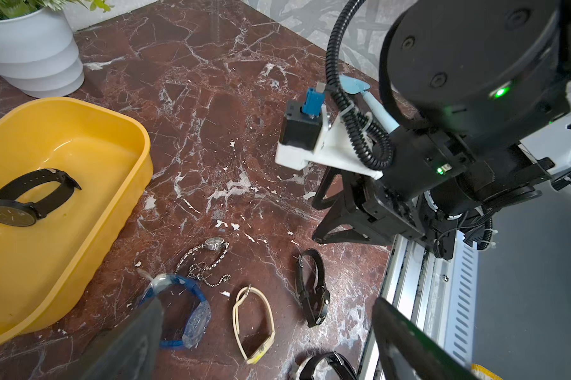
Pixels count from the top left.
Which object has less sideways clearance from the picture's right border, the green light or the translucent blue plastic watch at pixel <196, 319>?
A: the green light B: the translucent blue plastic watch
=> A
Drawing a vertical divider line midway between the green light and the translucent blue plastic watch at pixel <196, 319>, which side of it is the green light on, right or left?
A: left B: right
=> B
Suppose the picture is shown in a mirror. Does the shallow yellow plastic storage box at pixel <121, 211> then appear on the left?
A: yes B: no
=> B
Using the usual image convention with the origin at the top-left corner, which has a greater row index: the translucent blue plastic watch at pixel <196, 319> or the green light?
A: the translucent blue plastic watch B: the green light
=> A
Suppose a depth sensor read the green light as exactly as far away as the cream-strapped watch at pixel <256, 323>, and the reading for the cream-strapped watch at pixel <256, 323> was accurate. Was the reading for the green light too low or too high?
A: too low B: too high
=> B
In a depth visualization where nearer surfaces are drawn brighter, which would appear darker, the green light or the cream-strapped watch at pixel <256, 323>?
A: the green light B: the cream-strapped watch
=> B
